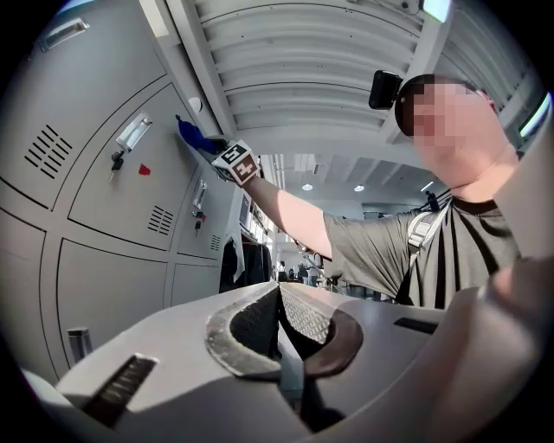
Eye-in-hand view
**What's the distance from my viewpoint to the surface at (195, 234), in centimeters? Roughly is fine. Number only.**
41

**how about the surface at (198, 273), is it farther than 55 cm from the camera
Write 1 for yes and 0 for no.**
0

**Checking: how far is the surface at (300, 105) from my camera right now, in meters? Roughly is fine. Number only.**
1.08

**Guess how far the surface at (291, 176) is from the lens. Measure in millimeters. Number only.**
5351

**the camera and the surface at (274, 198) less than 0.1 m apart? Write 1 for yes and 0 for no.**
0

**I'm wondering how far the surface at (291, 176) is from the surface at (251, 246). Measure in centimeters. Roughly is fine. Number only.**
458

